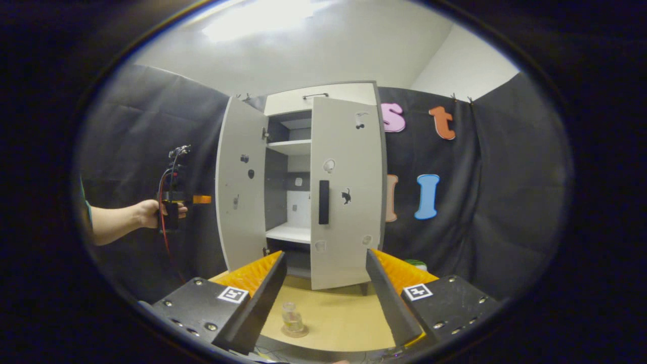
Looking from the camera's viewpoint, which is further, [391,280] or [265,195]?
[265,195]

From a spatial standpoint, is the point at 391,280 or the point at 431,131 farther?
the point at 431,131

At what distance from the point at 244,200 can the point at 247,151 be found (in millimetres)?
209

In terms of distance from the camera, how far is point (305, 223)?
943mm

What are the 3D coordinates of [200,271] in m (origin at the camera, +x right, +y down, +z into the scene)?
(-0.946, 0.771, 0.787)

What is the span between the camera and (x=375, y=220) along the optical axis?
536 mm

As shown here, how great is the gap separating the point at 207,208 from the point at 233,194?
560 mm

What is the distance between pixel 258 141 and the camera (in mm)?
615

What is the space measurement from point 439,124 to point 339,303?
4.300 feet

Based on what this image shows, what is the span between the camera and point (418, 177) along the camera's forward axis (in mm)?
872

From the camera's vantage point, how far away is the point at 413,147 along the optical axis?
87.1cm

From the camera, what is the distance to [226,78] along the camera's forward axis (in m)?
1.299

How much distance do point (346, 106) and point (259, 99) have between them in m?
0.843

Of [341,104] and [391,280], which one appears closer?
[391,280]

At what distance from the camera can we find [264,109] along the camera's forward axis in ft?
2.191

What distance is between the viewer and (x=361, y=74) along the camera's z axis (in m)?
1.810

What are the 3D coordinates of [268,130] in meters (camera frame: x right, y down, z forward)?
(-0.255, -0.271, 0.689)
